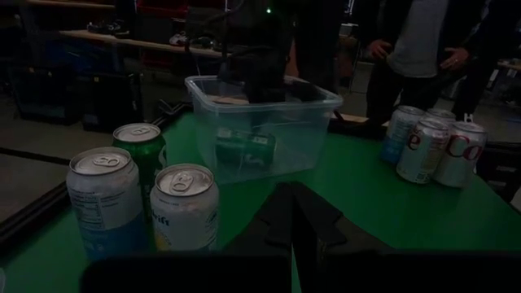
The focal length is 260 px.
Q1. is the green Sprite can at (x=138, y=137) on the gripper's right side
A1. no

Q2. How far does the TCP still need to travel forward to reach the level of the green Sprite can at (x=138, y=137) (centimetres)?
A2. Roughly 20.7 cm.

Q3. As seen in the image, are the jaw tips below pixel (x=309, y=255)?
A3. No.

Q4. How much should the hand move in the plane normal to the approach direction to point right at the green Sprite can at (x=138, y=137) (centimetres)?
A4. 16.1 cm to the left, 4.0 cm down.

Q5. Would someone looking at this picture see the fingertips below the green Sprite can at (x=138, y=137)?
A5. Yes.

